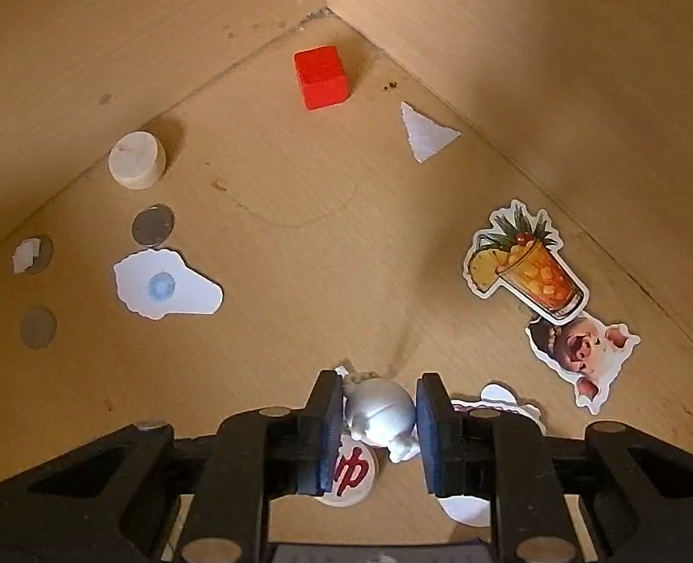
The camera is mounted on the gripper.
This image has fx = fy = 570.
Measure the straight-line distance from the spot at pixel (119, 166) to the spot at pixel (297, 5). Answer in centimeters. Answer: 11.4 centimeters
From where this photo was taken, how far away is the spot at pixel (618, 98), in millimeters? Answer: 160 millimeters
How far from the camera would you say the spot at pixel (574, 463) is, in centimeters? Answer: 8.7 centimeters
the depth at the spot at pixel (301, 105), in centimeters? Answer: 25.3 centimeters
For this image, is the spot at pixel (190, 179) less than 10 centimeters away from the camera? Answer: no
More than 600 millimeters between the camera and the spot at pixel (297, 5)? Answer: no
